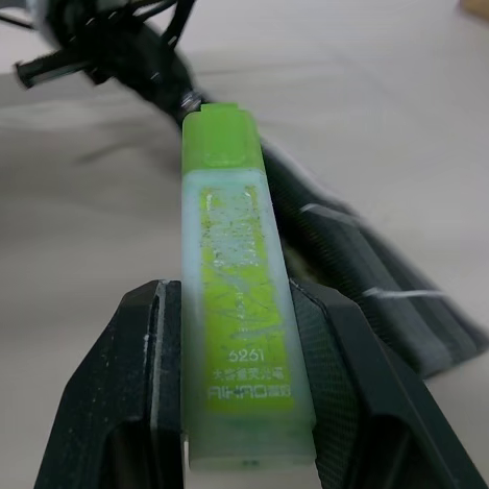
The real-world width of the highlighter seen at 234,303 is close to 22 mm.
